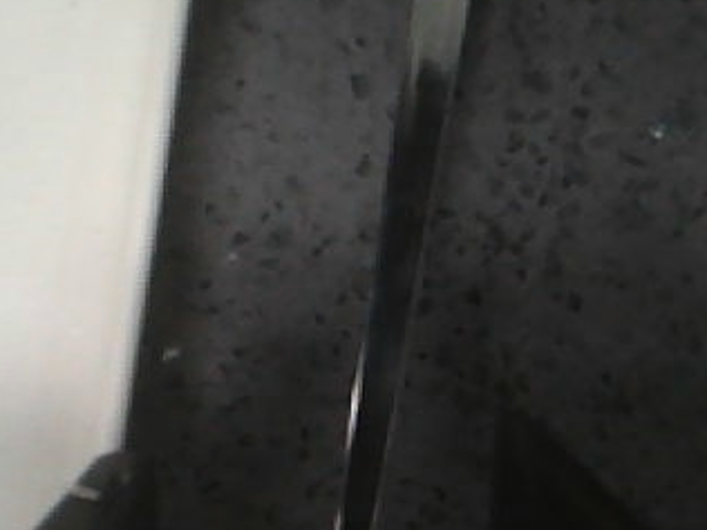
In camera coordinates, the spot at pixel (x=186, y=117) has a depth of 15.2 cm.
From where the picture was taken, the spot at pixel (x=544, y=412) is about 15.7 cm away.
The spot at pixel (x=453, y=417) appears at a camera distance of 15.7 cm.
